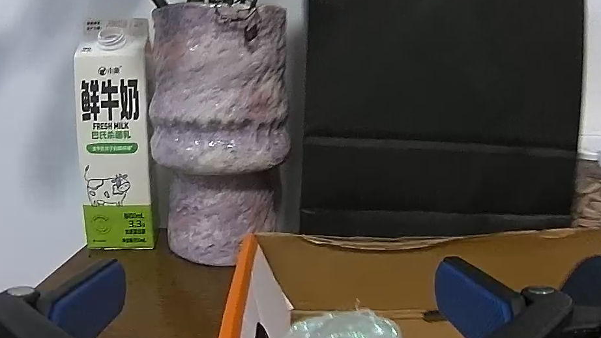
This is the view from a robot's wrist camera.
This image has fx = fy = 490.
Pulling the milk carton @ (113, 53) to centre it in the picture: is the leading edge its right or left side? Right
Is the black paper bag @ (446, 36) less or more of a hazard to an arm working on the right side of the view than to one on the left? More
